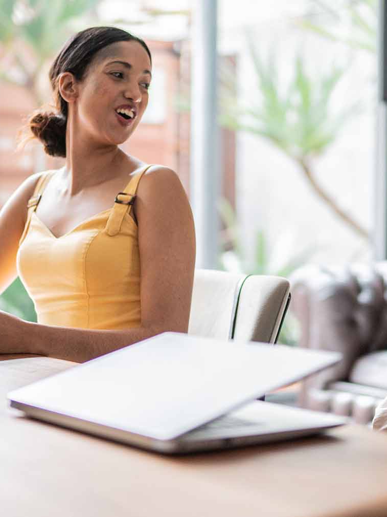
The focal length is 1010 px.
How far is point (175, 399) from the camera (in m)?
0.977
